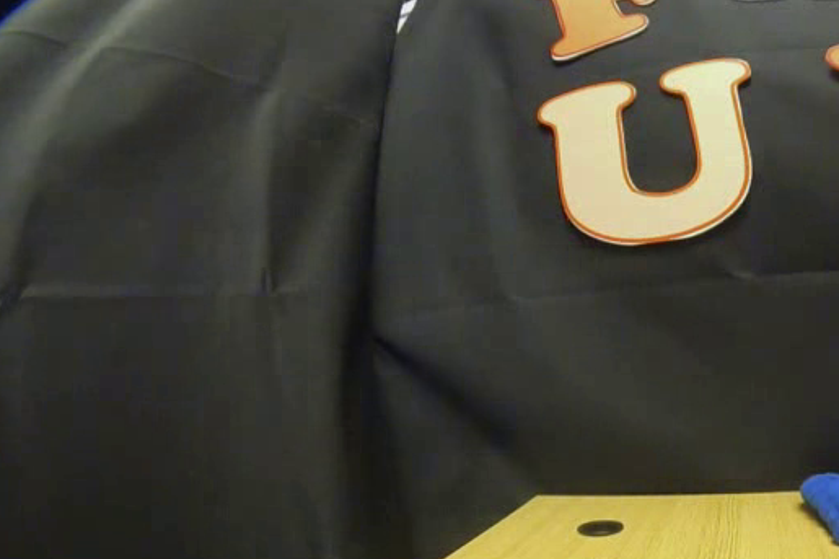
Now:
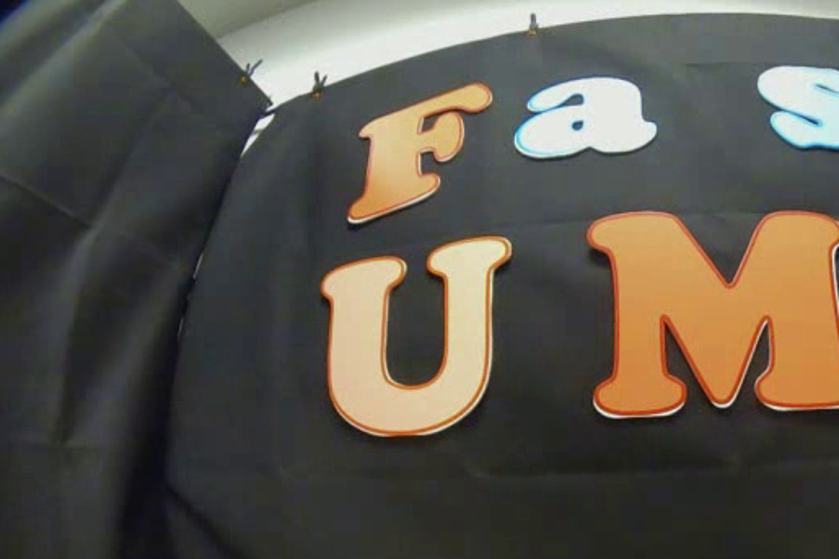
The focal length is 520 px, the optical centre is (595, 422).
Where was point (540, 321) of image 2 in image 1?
[790, 132]
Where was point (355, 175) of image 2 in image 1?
[546, 24]
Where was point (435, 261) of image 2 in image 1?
[669, 81]
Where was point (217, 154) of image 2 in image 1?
[374, 29]
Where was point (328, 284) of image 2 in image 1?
[546, 113]
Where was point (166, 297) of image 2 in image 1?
[354, 148]
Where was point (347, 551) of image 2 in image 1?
[601, 378]
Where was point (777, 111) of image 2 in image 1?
out of view
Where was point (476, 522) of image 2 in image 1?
[752, 332]
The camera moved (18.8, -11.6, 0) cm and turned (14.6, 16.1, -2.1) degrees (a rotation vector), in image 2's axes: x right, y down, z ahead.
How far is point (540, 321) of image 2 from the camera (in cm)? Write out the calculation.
Same point in image 1: (790, 132)
Lens distortion: too large to triangulate
Depth by eye ≈ 73.7 cm
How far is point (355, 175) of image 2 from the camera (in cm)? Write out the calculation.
Same point in image 1: (546, 24)
Lens distortion: too large to triangulate
Depth by eye ≈ 83.1 cm
